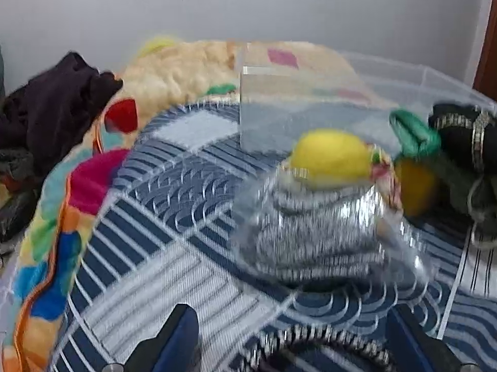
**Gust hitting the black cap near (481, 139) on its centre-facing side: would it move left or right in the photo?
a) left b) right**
b) right

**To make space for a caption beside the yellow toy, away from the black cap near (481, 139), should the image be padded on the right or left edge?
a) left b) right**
a) left

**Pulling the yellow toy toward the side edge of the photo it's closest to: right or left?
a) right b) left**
a) right

